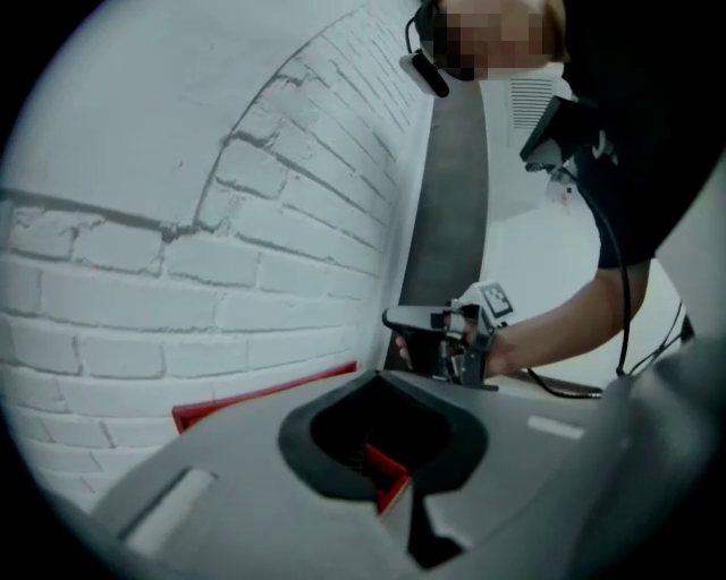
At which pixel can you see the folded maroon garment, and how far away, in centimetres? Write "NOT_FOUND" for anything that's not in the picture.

NOT_FOUND

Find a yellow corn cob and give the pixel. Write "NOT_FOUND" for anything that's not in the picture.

NOT_FOUND

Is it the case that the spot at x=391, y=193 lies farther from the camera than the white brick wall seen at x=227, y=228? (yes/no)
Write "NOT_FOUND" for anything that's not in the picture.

Yes.

